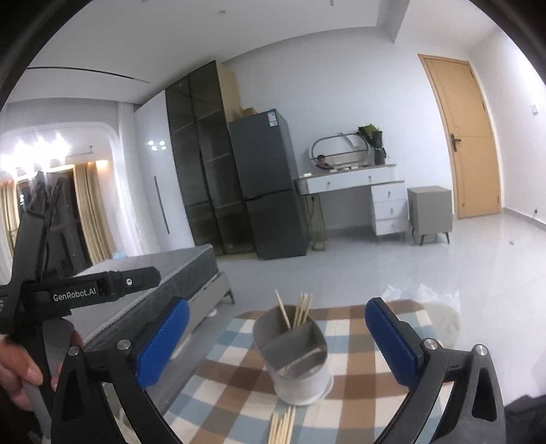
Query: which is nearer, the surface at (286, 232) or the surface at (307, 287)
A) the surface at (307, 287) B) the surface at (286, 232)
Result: A
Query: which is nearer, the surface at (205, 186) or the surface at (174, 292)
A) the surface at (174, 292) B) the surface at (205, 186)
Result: A
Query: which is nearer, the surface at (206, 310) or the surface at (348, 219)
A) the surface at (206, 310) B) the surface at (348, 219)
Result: A
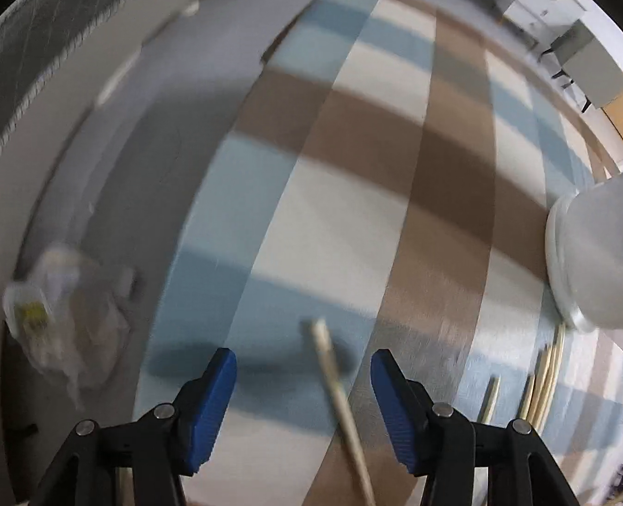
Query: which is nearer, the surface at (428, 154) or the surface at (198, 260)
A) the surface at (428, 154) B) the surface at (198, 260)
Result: B
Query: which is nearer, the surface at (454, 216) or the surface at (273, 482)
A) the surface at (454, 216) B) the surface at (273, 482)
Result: B
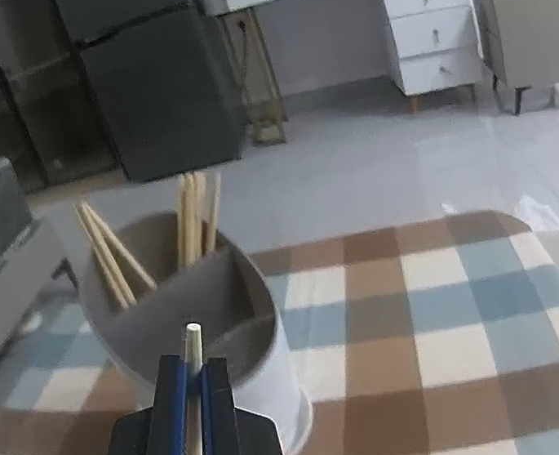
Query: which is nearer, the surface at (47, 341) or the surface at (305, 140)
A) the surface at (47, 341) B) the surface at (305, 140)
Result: A
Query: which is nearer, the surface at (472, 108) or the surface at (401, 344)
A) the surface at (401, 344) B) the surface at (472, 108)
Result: A
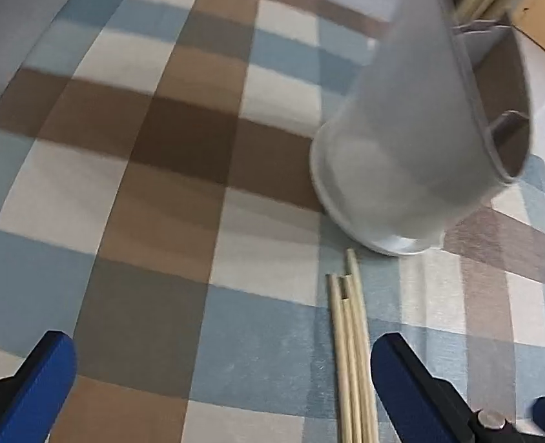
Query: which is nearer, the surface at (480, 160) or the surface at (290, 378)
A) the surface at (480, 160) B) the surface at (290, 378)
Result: A
